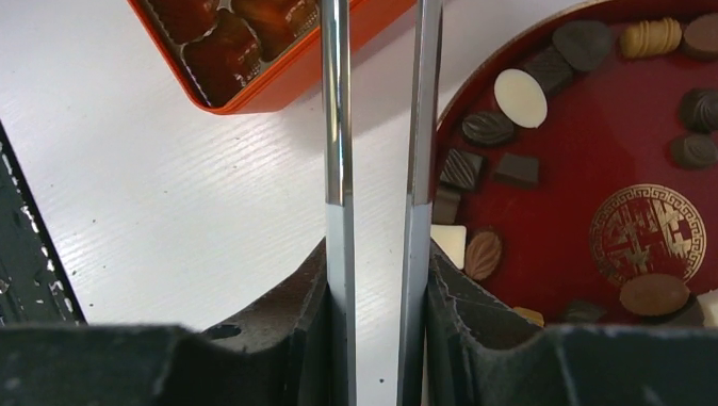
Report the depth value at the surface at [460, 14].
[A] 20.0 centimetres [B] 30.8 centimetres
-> [B]
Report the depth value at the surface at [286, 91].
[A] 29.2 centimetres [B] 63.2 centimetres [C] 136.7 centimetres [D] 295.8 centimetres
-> [A]
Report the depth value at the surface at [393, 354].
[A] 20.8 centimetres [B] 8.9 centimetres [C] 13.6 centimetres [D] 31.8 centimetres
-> [D]
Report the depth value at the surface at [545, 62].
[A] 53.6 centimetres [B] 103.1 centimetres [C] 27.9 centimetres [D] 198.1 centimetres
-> [C]
